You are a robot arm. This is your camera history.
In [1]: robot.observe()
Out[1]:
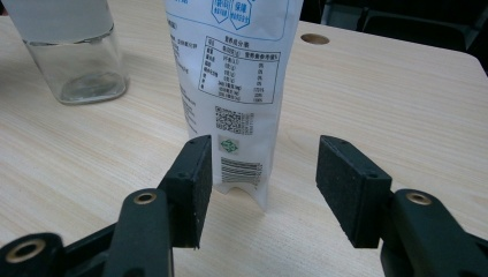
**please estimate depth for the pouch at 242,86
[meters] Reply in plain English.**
Looks like 0.117 m.

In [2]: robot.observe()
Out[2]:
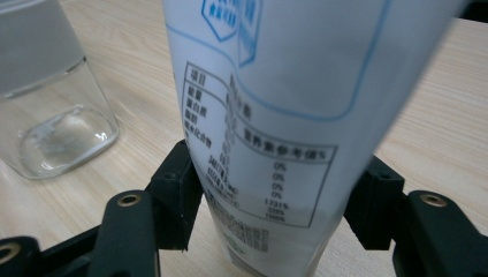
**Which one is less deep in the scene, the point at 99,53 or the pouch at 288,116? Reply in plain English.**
The pouch at 288,116 is closest.

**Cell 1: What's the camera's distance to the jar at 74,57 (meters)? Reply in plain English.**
It's 0.234 m away.

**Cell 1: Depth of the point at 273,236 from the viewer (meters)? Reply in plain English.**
0.165 m or so.

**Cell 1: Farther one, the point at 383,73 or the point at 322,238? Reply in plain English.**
The point at 383,73 is further away.

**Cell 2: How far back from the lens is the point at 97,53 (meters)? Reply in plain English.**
That's 0.306 m.

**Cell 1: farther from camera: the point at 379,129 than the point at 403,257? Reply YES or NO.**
YES.

